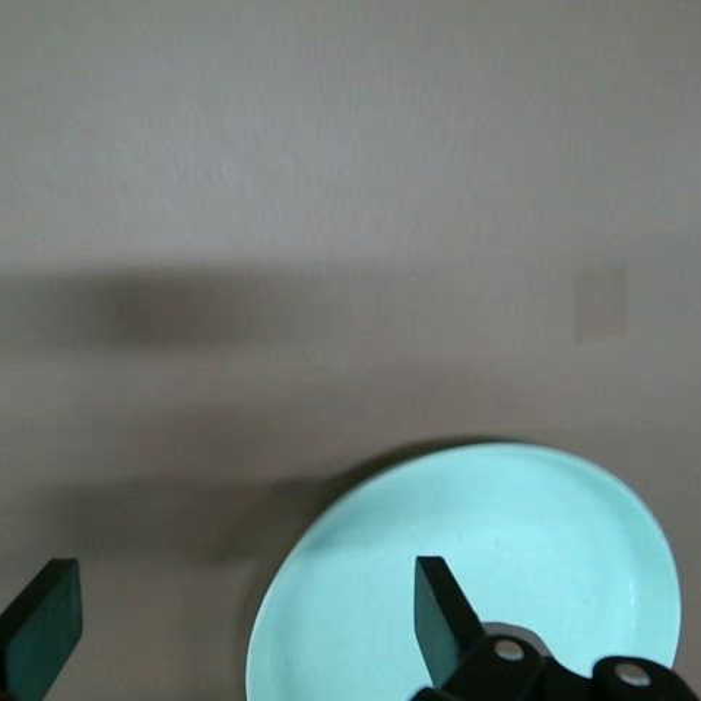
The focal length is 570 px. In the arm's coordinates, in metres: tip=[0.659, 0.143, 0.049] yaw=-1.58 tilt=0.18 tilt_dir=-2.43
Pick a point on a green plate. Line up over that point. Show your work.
Green plate: at (468, 570)
Spot straight below the gripper: (238, 480)
Gap right in the image ≈ 0.097 m
Gap up in the image ≈ -0.048 m
Image right, in the arm's axes = (cos(yaw), sin(yaw)) = (cos(-1.58), sin(-1.58)) = (-0.009, -1.000)
Image up, in the arm's axes = (-sin(yaw), cos(yaw)) = (1.000, -0.009)
Move = gap right · image right + gap up · image up = 0.097 · (-0.009, -1.000) + (-0.048) · (1.000, -0.009) = (-0.049, -0.097) m
New position = tip + move = (0.659, 0.143) + (-0.049, -0.097) = (0.610, 0.046) m
Length of the move = √((-0.049)² + (-0.097)²) = 0.109 m
Already lined up (within 0.02 m)? 0.109 ≥ 0.02, so no
